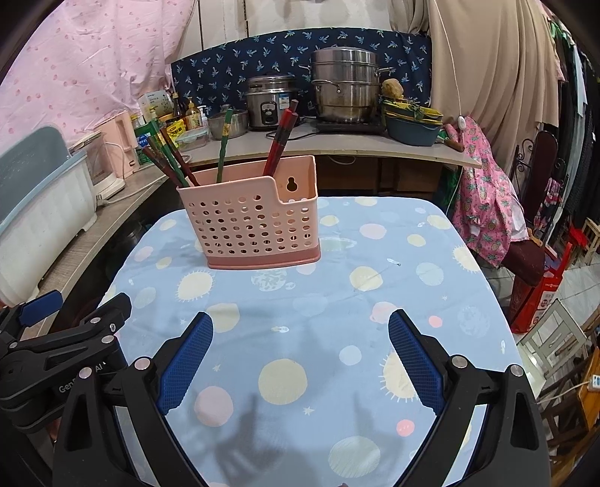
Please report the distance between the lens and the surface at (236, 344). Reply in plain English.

Looking through the camera, the surface at (236, 344) is about 25.5cm away.

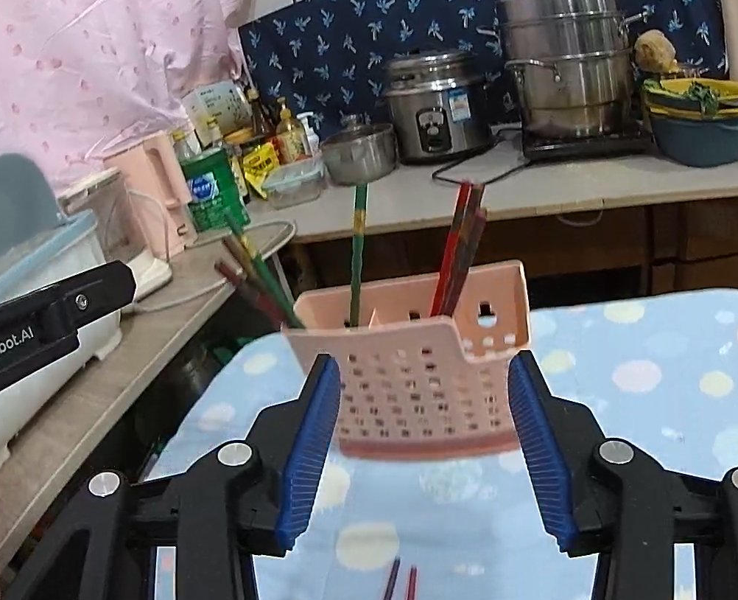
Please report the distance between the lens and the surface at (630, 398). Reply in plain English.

Looking through the camera, the surface at (630, 398) is about 35.5cm away.

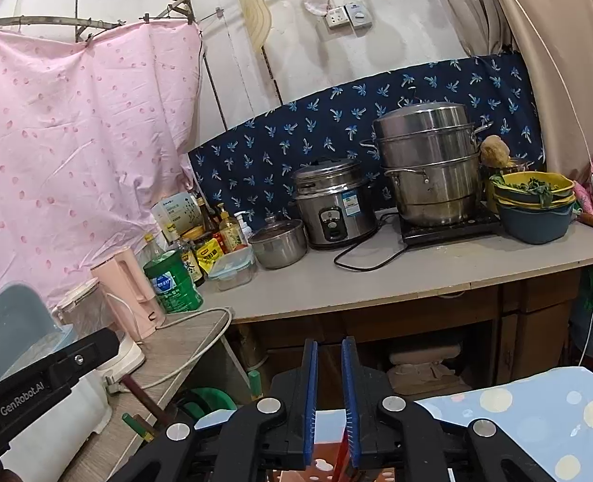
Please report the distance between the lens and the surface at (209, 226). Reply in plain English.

Looking through the camera, the surface at (209, 226) is about 115.6cm away.

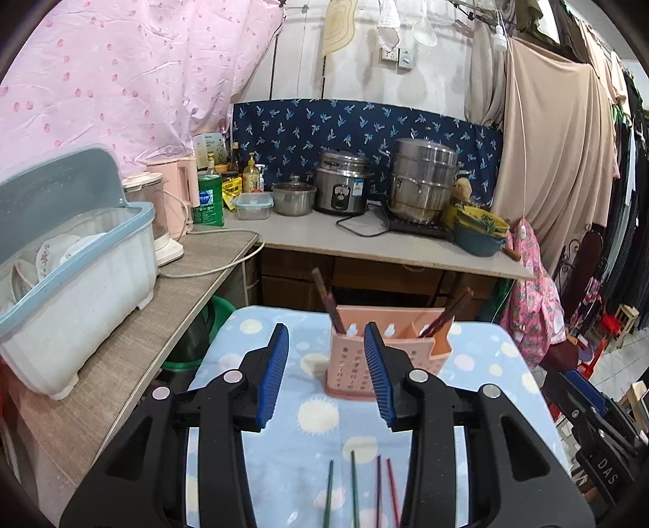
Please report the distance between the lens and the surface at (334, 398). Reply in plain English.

Looking through the camera, the surface at (334, 398) is about 35.9cm away.

